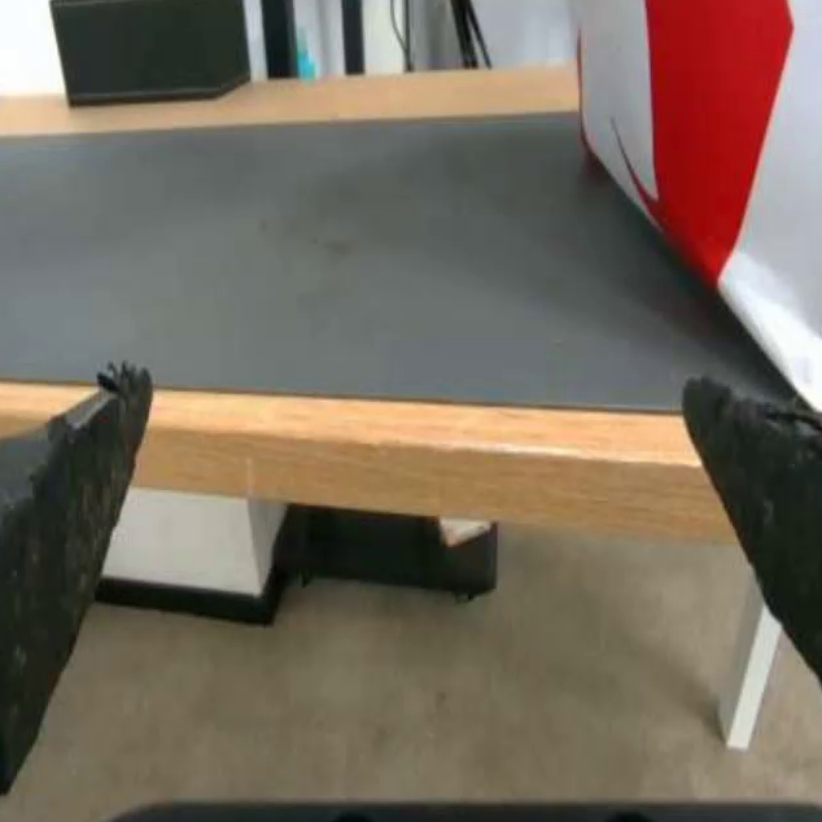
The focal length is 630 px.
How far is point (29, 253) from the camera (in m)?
0.380
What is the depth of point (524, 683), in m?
1.149
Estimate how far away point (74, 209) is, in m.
0.441
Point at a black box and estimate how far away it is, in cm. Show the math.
Location: (153, 43)
Opposite edges: (59, 55), (245, 35)
Span in the image = √((245 − 59)² + (55 − 35)²) = 187 px
Physical span ≈ 22.7 cm
Depth = focal length × physical span / span in the image = 630 × 22.7 / 187 = 76.5 cm
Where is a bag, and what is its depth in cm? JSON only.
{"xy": [781, 75], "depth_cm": 18.6}
